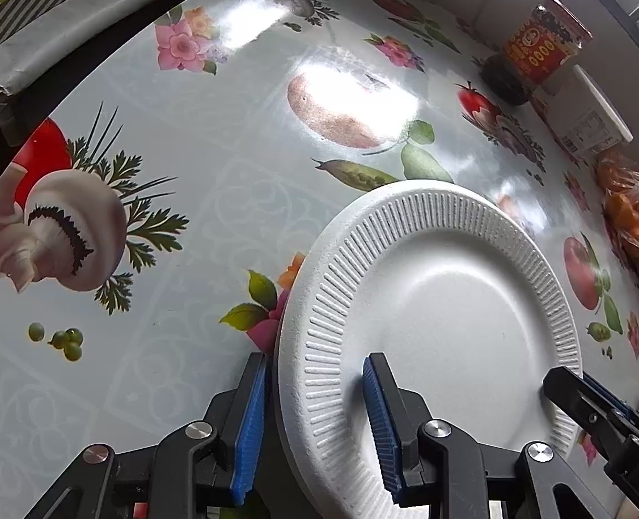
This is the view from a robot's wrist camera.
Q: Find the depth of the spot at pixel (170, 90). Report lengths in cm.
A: 15.8
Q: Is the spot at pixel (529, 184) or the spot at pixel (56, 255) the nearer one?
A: spot at pixel (56, 255)
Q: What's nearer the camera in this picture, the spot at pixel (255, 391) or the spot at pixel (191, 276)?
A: spot at pixel (255, 391)
